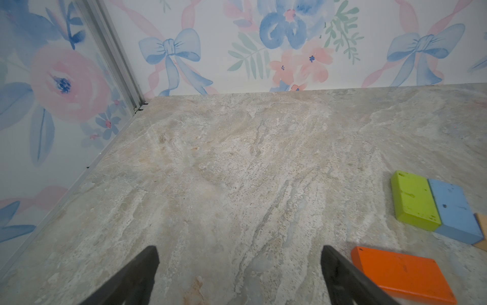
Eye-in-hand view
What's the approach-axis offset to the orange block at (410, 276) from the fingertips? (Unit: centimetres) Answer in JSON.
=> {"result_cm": 1.9}
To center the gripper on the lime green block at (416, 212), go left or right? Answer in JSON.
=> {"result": "right"}
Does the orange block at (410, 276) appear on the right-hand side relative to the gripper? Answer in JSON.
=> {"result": true}
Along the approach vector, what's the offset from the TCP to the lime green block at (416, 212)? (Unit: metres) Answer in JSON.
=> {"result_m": 0.067}
